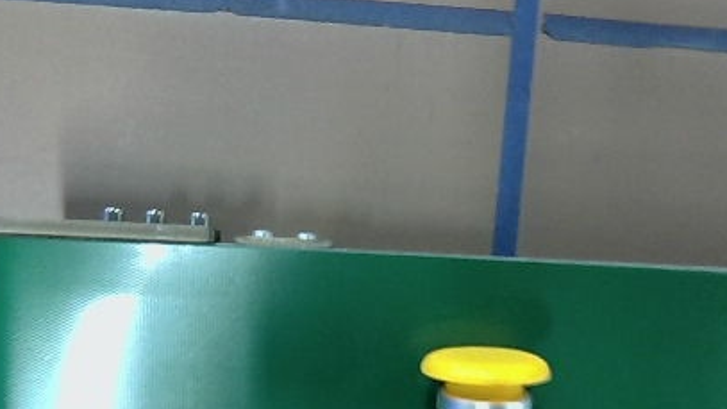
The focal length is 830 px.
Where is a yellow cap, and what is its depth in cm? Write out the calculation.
Position in the image: (479, 374)
Endpoints: (424, 374), (551, 374)
Span in pixels = 551 - 424 = 127 px
True span ≈ 4.2 cm
Distance = focal length * true span / span in pixels = 830 * 4.2 / 127 = 27.4 cm
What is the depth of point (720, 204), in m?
0.376
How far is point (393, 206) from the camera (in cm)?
37.3
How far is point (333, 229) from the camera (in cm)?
37.4
